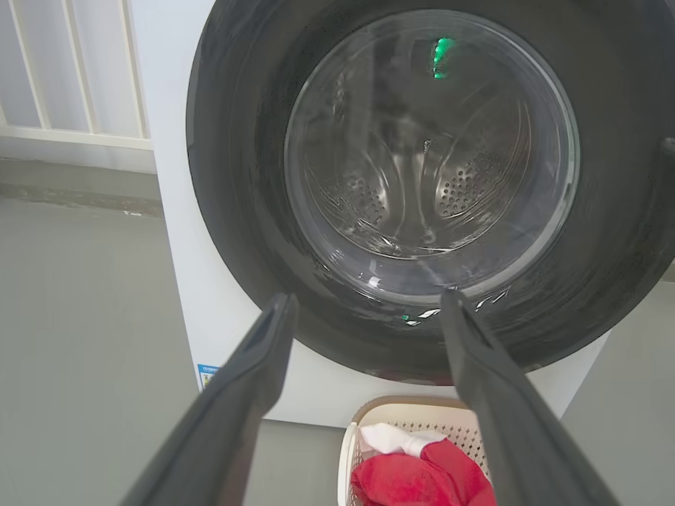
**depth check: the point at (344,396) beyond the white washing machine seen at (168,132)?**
Yep.

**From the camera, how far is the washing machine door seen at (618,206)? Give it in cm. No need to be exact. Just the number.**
33

